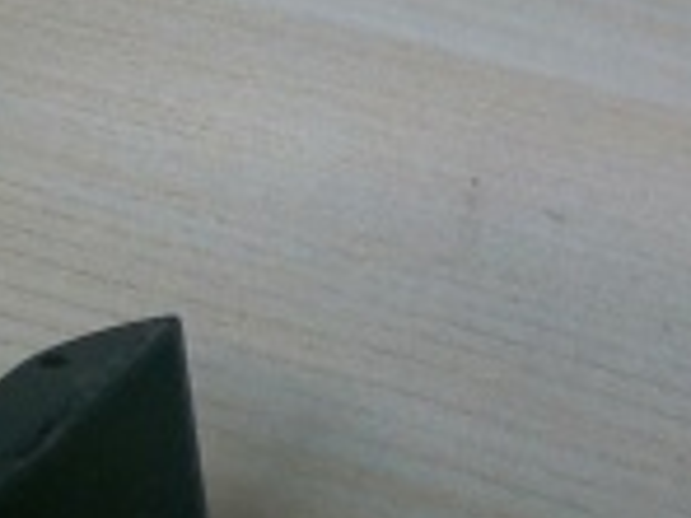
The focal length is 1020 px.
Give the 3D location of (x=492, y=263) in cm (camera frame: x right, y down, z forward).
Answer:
(1.6, 0.0, 10.9)

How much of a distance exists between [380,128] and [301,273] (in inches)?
0.79

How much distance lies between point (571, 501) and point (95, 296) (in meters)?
0.06

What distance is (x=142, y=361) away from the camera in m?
0.08

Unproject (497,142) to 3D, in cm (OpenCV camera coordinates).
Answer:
(1.8, -1.3, 11.7)

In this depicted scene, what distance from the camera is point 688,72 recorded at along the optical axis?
0.380ft

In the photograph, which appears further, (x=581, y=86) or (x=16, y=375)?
(x=581, y=86)

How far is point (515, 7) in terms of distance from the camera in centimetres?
12.6

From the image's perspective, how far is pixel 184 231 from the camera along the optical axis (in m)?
0.12

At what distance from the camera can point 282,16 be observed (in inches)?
5.22

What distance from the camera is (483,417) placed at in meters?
0.10

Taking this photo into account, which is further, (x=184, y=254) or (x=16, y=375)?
(x=184, y=254)

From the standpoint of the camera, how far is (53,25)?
139mm

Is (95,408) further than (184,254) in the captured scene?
No

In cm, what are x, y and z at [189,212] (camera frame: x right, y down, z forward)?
(-1.6, -0.5, 12.1)

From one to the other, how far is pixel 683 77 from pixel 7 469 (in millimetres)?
84

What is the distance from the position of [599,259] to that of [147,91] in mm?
59

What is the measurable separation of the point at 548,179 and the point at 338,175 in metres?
0.02

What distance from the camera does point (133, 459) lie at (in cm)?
7.7

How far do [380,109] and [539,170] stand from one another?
2.1 cm

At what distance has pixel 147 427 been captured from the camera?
7.8cm
